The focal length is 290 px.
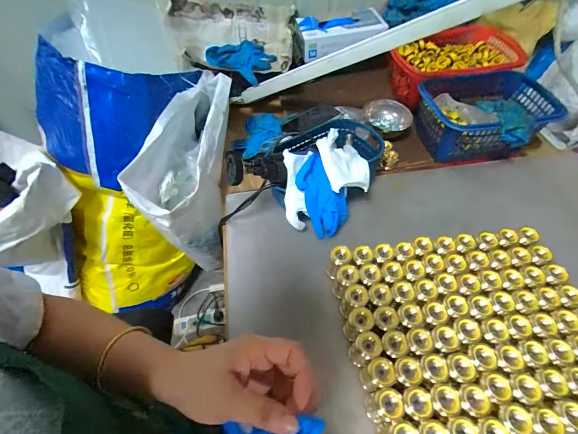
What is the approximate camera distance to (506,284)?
0.40 meters

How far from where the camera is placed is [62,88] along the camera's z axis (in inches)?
21.08

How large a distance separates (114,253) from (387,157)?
2.437 ft

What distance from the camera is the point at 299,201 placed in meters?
0.47

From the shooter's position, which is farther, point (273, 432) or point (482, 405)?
point (482, 405)

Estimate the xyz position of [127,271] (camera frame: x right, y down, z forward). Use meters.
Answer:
(-0.474, 0.159, 0.840)

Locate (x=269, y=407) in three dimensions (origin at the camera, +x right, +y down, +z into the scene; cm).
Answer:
(-1.4, 13.9, 20.9)

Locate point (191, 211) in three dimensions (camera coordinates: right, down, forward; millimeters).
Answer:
(-167, -9, 490)

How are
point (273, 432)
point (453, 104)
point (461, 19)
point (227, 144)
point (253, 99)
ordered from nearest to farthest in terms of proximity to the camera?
point (273, 432)
point (461, 19)
point (453, 104)
point (227, 144)
point (253, 99)

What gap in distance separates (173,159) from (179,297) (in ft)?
1.92

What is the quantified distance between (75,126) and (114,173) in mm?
115

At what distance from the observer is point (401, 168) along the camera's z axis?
638 millimetres

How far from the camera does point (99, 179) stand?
643 mm

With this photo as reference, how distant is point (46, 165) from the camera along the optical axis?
23.82 inches

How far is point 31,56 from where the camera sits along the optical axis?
733 mm

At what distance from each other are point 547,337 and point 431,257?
159 millimetres

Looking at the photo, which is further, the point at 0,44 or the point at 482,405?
the point at 0,44

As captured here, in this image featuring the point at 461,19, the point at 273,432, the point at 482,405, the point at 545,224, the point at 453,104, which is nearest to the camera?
the point at 273,432

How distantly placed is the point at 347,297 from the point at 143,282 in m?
0.72

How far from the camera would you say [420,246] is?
0.44 metres

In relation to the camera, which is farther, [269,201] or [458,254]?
[269,201]

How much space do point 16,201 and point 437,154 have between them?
825 mm

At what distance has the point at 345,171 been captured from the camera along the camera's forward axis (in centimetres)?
47.2
